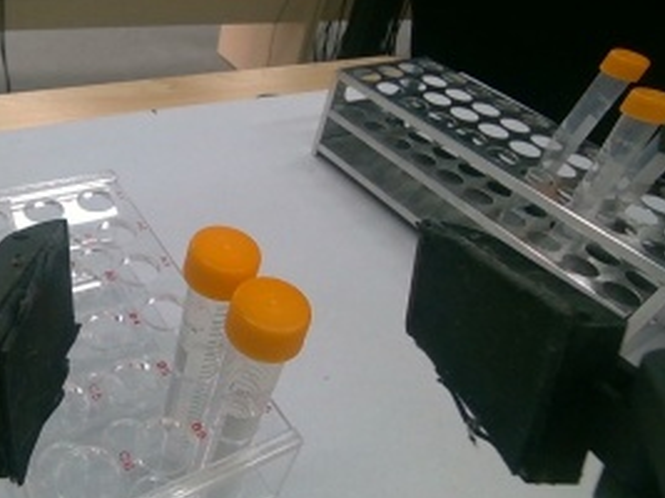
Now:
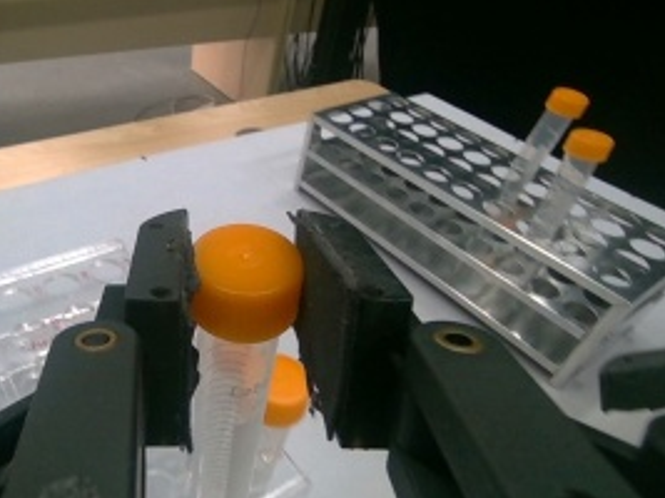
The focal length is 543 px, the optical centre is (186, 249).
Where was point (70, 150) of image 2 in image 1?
[79, 101]
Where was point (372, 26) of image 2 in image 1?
[406, 18]
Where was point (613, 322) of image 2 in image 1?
[659, 306]
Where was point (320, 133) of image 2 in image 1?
[344, 94]
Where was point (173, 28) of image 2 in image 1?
[201, 6]
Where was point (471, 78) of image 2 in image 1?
[507, 73]
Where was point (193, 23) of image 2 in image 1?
[222, 2]
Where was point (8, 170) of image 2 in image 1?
[12, 115]
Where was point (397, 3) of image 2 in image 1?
out of view
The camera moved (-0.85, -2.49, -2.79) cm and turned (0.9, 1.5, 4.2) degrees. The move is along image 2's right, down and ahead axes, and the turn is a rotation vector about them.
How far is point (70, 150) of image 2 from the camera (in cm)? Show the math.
In image 1: (79, 101)
Lens distortion: small
With the camera's turn undone = (79, 101) rotated by (-0.9, -1.5, -4.2) degrees = (54, 118)
Parallax in y = 118 - 150 = -32 px
Pixels from centre = 118 - 249 = -131 px
Depth = (focal length * move down - pixels from centre * move ahead) / parallax = (543 * (-2.49) - (-131) * (-2.79)) / (-32) = (-1352.07 - 365.49) / (-32) = -1717.56 / (-32) = 53.7 cm
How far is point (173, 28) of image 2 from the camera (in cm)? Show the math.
In image 1: (201, 6)
Lens distortion: small
With the camera's turn undone = (201, 6) rotated by (-0.9, -1.5, -4.2) degrees = (169, 16)
Parallax in y = 16 - 28 = -12 px
Pixels from centre = 16 - 249 = -233 px
Depth = (focal length * move down - pixels from centre * move ahead) / parallax = (543 * (-2.49) - (-233) * (-2.79)) / (-12) = (-1352.07 - 650.07) / (-12) = -2002.14 / (-12) = 166.8 cm
